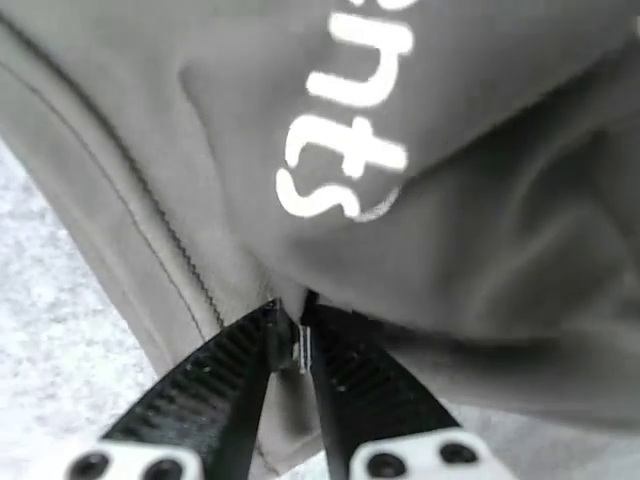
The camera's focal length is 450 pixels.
Depth estimate for the spot at [25, 405], please. Use a full sentence.
Seen from the camera, the spot at [25, 405] lies at a depth of 13.7 centimeters.

Which has the lower depth value, the spot at [182, 306] or the spot at [190, 429]? Use a full sentence.
Of the two, the spot at [182, 306] and the spot at [190, 429], the one nearest the camera is the spot at [190, 429].

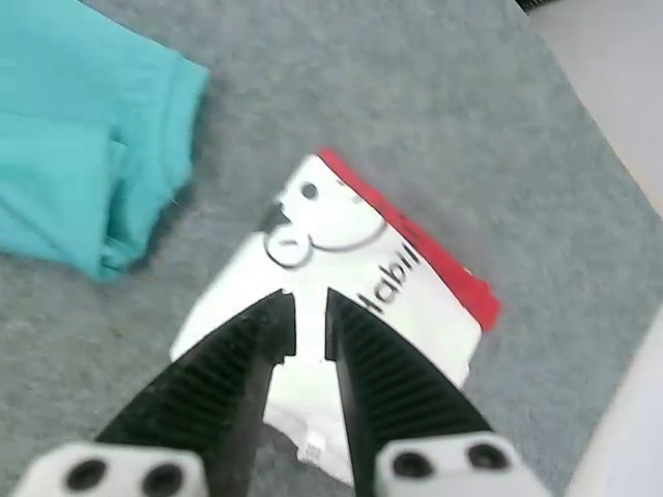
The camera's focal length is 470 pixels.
Depth estimate for the spot at [410, 397], please. Use a full sentence.
Seen from the camera, the spot at [410, 397] lies at a depth of 9.5 centimeters.

Which has the lower depth value, the spot at [402, 410] or the spot at [603, 355]? Use a full sentence.
Of the two, the spot at [402, 410] and the spot at [603, 355], the one nearest the camera is the spot at [402, 410].

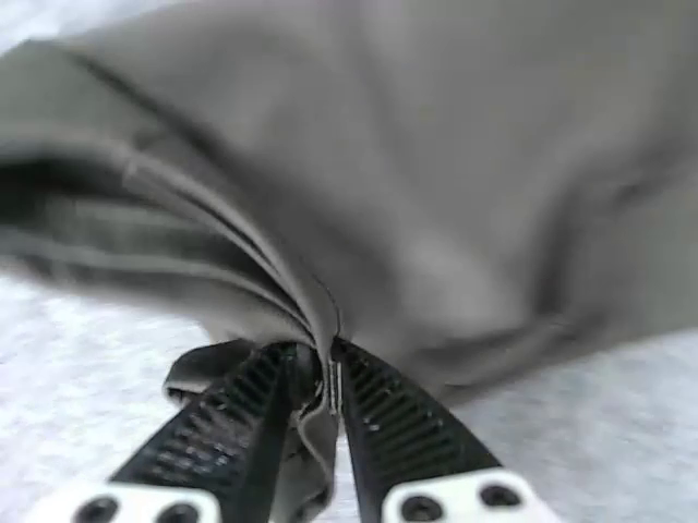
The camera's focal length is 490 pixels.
Depth estimate for the spot at [640, 90], please. Use a full sentence.
Seen from the camera, the spot at [640, 90] lies at a depth of 14.9 centimeters.

